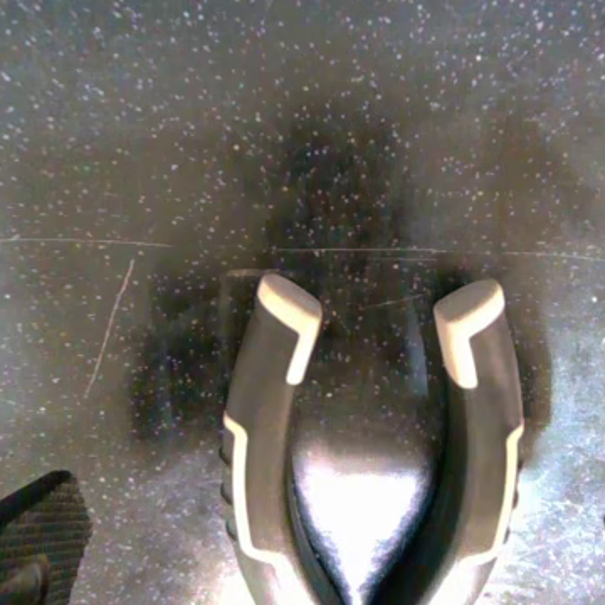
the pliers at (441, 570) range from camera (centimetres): 10.9
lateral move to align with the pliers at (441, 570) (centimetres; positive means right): 2.1
